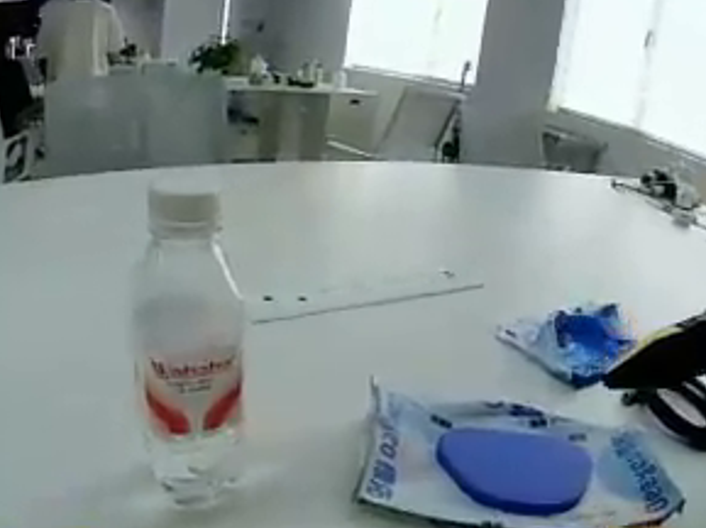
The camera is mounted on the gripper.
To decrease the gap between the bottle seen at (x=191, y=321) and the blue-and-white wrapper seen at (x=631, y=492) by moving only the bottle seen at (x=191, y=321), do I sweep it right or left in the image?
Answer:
right
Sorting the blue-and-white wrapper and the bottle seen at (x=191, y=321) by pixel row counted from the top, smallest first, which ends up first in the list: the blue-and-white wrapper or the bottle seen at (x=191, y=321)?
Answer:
the bottle
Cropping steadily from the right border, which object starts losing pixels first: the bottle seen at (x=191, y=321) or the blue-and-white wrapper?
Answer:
the blue-and-white wrapper
